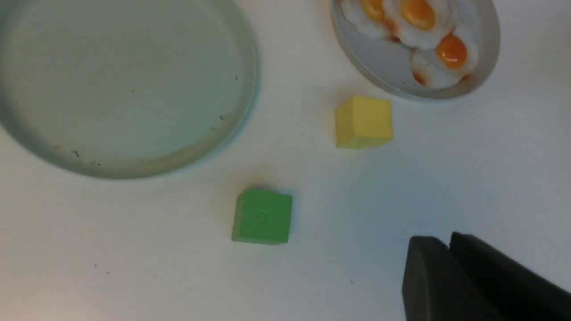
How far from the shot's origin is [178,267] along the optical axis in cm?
28.3

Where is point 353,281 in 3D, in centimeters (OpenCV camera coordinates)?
(5.1, 9.2, 31.8)

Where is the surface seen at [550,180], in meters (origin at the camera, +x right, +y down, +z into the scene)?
(0.263, 0.015, 0.406)

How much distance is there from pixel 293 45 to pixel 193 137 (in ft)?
0.417

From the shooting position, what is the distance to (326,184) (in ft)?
1.093

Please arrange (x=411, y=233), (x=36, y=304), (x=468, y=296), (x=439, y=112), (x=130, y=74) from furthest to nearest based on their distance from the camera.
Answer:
(x=439, y=112) > (x=411, y=233) > (x=130, y=74) > (x=36, y=304) > (x=468, y=296)

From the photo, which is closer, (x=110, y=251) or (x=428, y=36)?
(x=110, y=251)

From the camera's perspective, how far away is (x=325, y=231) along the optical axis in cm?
32.2

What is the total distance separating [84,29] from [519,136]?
40.7 centimetres

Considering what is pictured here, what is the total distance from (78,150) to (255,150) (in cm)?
12.6

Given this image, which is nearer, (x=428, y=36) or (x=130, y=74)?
(x=130, y=74)

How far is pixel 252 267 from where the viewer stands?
29.8cm

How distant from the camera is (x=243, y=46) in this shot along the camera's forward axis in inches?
13.12

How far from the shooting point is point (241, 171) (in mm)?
315

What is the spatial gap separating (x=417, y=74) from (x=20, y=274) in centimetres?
35.6

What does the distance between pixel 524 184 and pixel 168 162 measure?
0.333m

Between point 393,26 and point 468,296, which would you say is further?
point 393,26

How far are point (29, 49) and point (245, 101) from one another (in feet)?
0.515

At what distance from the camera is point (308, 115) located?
0.345 m

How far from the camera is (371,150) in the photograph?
13.92 inches

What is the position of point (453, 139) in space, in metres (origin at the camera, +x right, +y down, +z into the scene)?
(0.156, -0.024, 0.384)

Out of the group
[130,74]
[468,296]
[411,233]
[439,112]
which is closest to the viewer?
[468,296]

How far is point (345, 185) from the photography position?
33.8cm
